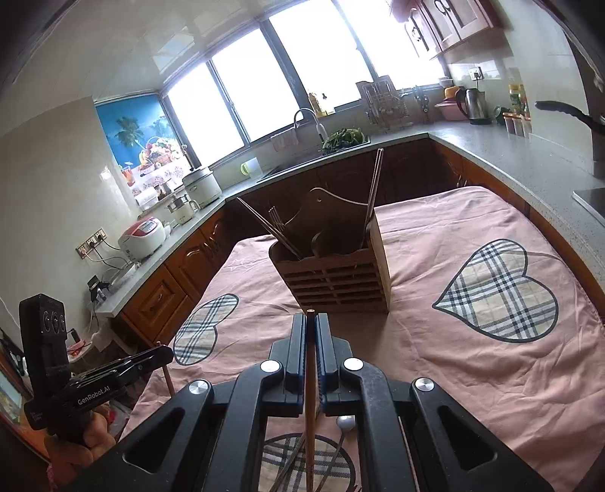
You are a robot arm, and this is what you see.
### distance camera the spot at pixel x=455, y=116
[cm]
111 centimetres or so.

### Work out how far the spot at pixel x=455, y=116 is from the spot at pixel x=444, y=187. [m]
Looks like 0.63 metres.

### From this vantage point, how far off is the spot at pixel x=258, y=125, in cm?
Estimated at 191 centimetres.

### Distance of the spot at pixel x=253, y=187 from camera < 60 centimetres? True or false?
False

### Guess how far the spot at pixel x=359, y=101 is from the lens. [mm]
Its depth is about 1503 millimetres.

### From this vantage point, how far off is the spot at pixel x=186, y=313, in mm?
Somewhere near 1138 millimetres.

